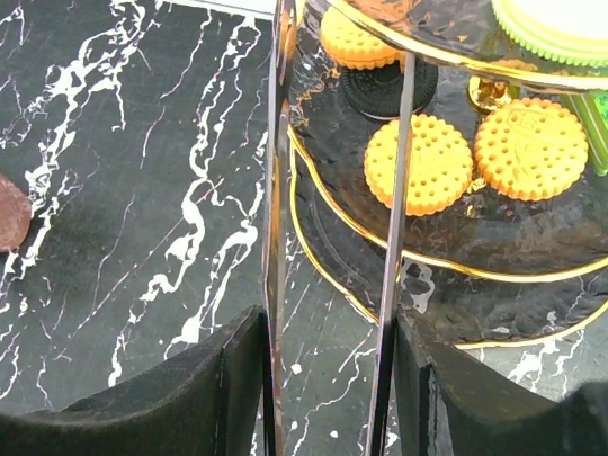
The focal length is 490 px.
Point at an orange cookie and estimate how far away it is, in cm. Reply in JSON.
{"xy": [529, 137], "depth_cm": 21.4}
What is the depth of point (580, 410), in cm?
3.5
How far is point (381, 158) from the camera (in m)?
0.215
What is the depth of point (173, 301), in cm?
34.7
